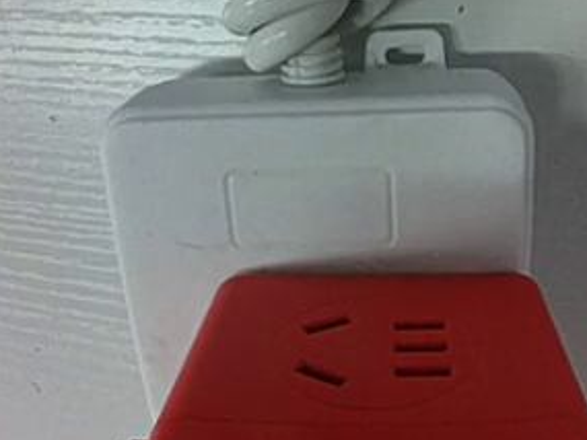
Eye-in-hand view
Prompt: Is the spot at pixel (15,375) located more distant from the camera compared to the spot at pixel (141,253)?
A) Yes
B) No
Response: A

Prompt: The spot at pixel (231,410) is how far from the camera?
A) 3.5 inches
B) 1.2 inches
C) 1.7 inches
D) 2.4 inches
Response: A

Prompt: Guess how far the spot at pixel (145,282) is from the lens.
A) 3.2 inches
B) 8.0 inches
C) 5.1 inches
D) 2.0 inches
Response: C

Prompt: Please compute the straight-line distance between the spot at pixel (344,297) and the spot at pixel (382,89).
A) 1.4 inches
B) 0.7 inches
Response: A

